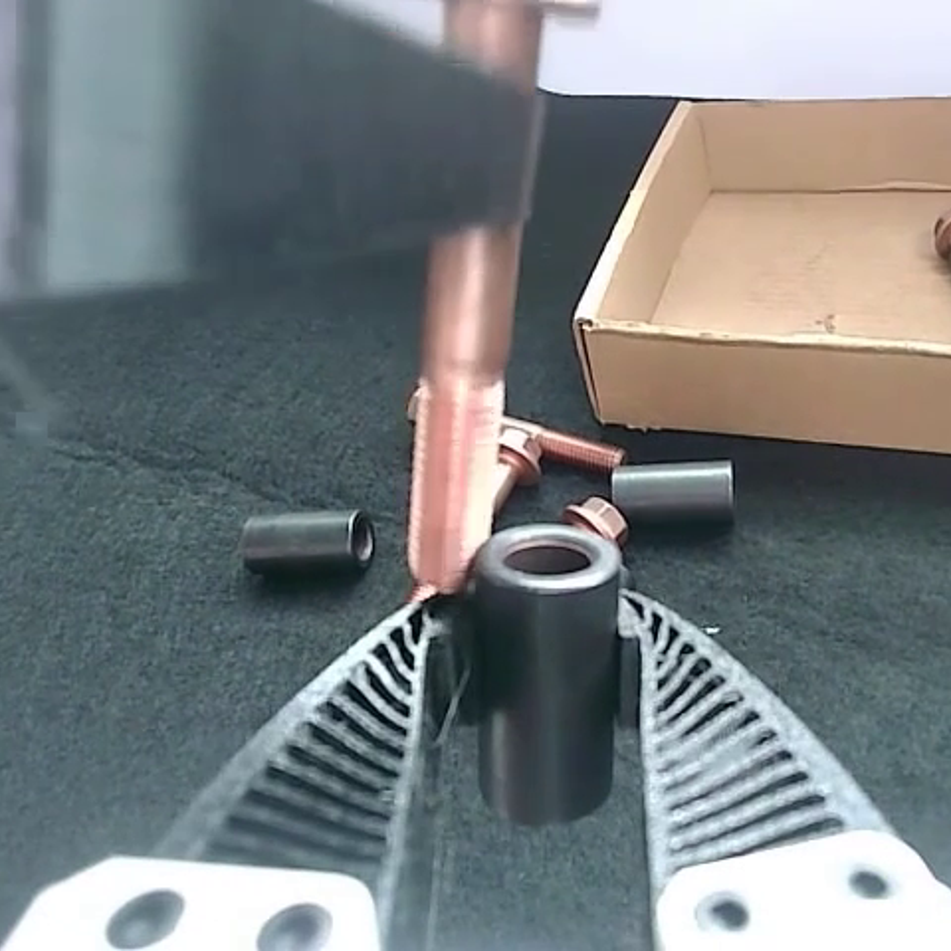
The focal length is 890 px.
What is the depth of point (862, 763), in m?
0.21
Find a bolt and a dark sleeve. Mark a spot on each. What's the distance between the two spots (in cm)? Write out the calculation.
Bolt: at (470, 377), depth ≈ 11.1 cm
Dark sleeve: at (545, 684), depth ≈ 11.7 cm
Gap in the image plane ≈ 4.1 cm
Depth gap = 11.7 - 11.1 = 0.6 cm
Distance = √(gap in the image plane² + depth gap²) = √(4.1² + 0.6²) = 4.1 cm
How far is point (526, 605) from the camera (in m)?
0.11
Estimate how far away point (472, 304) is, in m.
0.11
